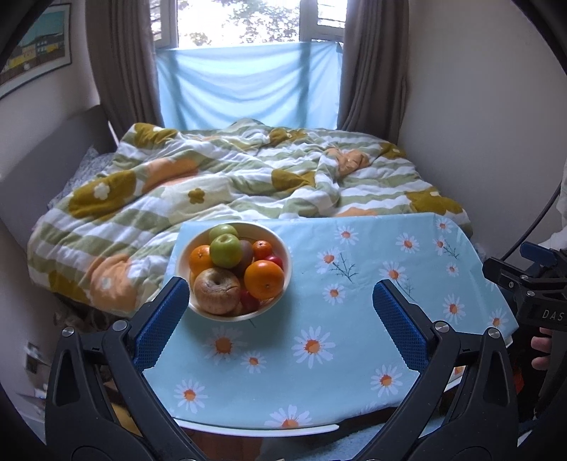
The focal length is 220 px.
| the spot at pixel <421, 265> z-depth | 381 mm |
| which farther the cream bowl at <283, 248> vs the wrinkled brown apple at <215, 291> | the cream bowl |
| more remote of the spot at pixel <422, 288> and the spot at pixel <236, 112> | the spot at pixel <236, 112> |
| nearer the camera, the spot at pixel <122, 115> or the spot at pixel <274, 334> | the spot at pixel <274, 334> |
| estimated depth of the spot at pixel <271, 339> | 290 mm |
| the spot at pixel <459, 157> depth value | 785 mm |
